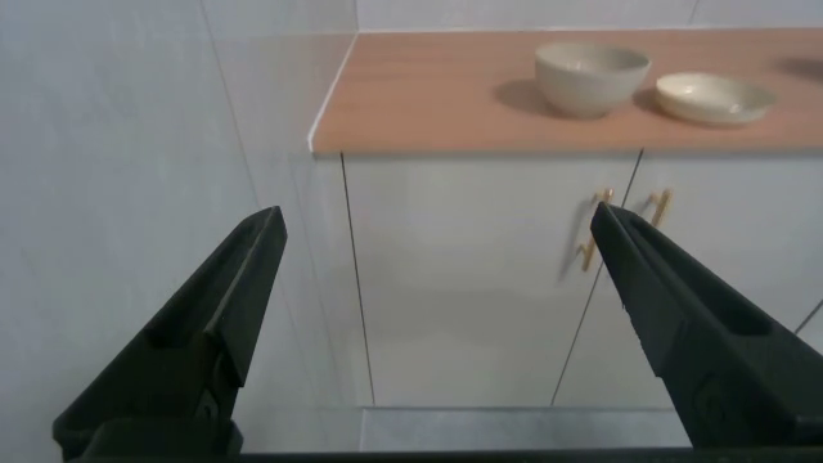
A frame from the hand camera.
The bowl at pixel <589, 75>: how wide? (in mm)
~125 mm
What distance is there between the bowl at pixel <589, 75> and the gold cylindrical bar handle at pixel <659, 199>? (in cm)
~22.2 cm
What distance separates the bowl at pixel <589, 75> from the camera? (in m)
~0.494 m
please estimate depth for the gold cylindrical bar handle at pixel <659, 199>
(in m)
~0.592 m
